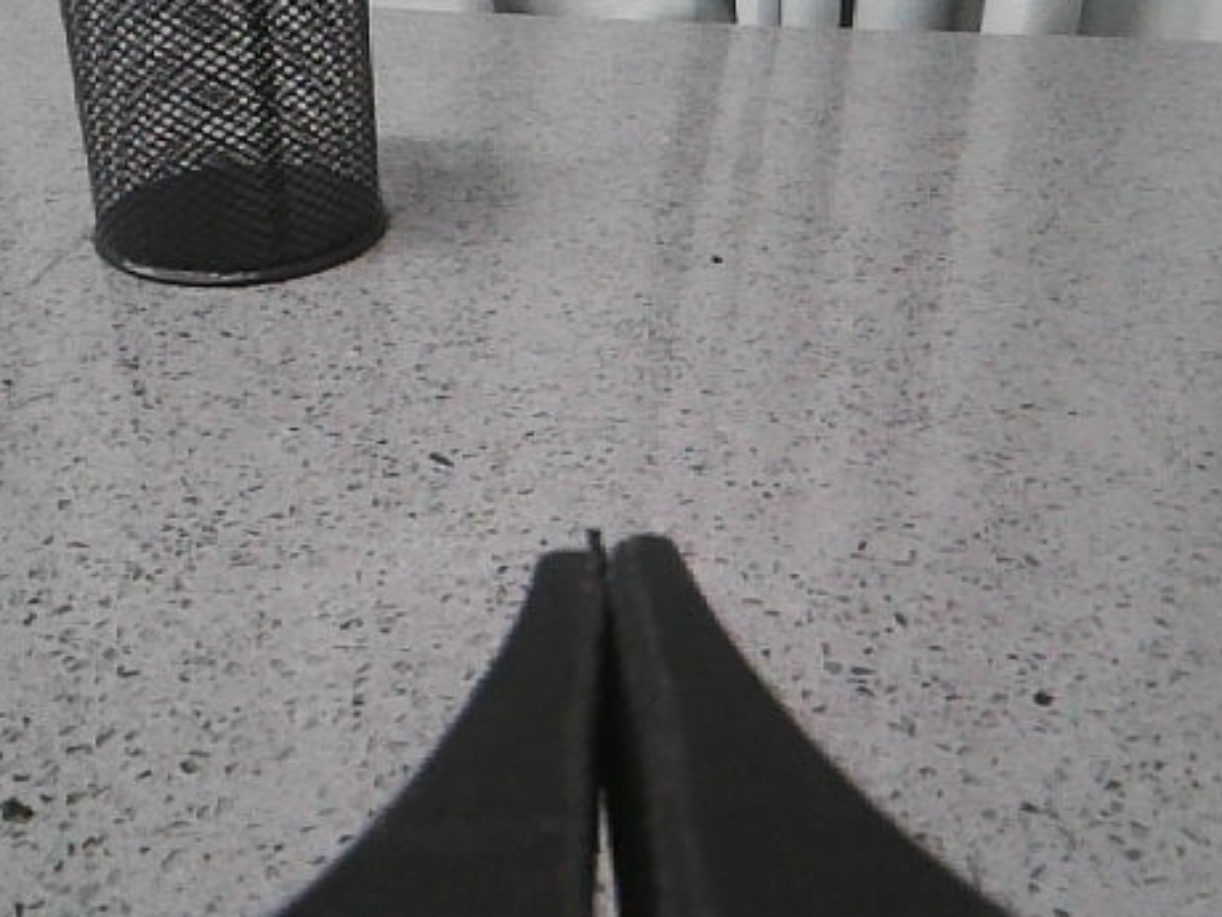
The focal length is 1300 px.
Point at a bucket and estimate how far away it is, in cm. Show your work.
Location: (219, 67)
Opposite edges: (73, 73), (370, 68)
Span in the image = √((370 - 73)² + (73 - 68)²) = 297 px
Physical span ≈ 7.4 cm
Distance = focal length × physical span / span in the image = 1300 × 7.4 / 297 = 32.4 cm
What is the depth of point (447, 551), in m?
0.249
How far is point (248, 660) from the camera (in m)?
0.222
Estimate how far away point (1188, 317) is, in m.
0.341
